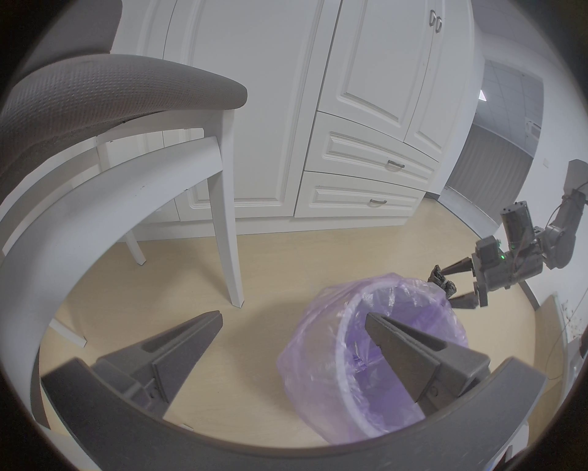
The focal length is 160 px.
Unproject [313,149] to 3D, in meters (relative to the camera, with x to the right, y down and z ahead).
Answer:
(0.060, -0.262, 0.443)

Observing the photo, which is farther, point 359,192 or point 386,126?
point 359,192

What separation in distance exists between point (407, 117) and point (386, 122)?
0.117 m

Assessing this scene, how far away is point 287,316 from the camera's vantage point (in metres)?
0.393

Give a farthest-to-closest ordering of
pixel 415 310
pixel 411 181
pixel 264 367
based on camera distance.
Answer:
pixel 411 181, pixel 264 367, pixel 415 310

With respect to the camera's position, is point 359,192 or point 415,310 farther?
point 359,192

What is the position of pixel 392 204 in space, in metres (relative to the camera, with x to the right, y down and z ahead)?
(0.504, -0.165, 0.722)

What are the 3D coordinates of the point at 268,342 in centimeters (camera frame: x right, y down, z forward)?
(-5.9, 25.2, 33.2)

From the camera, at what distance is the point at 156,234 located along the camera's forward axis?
1.541 ft

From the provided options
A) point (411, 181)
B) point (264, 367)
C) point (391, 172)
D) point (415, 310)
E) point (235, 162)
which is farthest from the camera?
point (411, 181)

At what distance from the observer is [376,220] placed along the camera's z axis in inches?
30.78

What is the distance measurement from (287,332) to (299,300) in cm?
9.9

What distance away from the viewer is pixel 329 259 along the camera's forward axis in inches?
22.80

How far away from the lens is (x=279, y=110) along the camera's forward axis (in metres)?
0.344

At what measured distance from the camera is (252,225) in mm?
578

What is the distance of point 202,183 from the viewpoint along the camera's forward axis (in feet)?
1.360

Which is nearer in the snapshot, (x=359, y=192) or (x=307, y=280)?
(x=307, y=280)

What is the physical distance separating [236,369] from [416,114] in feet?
3.225

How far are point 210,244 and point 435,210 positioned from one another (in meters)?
2.163

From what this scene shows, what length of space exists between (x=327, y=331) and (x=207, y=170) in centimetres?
22.4

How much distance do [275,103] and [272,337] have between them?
0.583 meters

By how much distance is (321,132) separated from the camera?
1.353 ft

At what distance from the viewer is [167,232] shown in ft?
1.574
